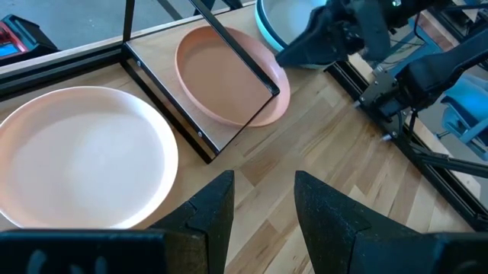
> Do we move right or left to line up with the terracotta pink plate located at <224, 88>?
left
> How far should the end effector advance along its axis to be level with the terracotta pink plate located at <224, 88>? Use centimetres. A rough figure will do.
28
